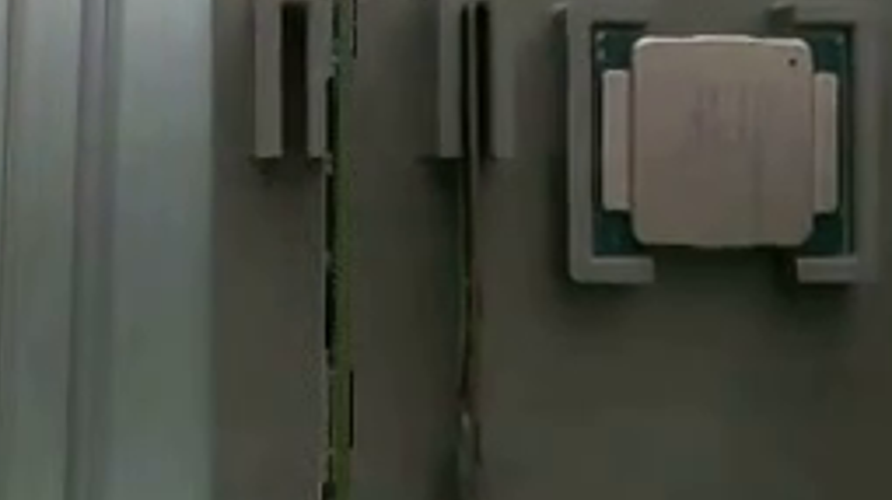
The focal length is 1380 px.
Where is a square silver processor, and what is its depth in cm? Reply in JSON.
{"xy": [729, 124], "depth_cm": 28.0}
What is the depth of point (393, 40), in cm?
29.4
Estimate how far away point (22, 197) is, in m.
0.299
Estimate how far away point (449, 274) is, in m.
0.292
